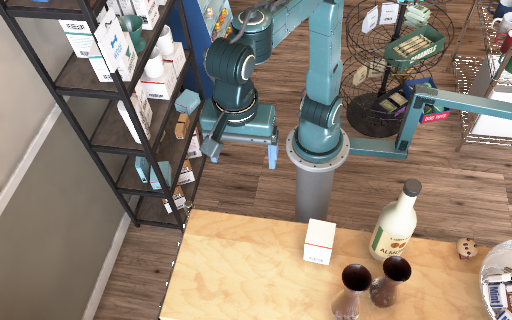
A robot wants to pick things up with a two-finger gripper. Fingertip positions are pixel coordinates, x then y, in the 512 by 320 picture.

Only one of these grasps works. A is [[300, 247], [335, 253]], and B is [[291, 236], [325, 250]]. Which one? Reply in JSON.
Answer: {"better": "A", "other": "finger_hits_object"}

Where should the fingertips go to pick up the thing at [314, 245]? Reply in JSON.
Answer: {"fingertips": [[302, 235], [337, 242]]}

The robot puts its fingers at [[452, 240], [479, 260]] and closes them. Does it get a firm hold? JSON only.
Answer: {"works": true}

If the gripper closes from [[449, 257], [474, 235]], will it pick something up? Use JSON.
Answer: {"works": true}

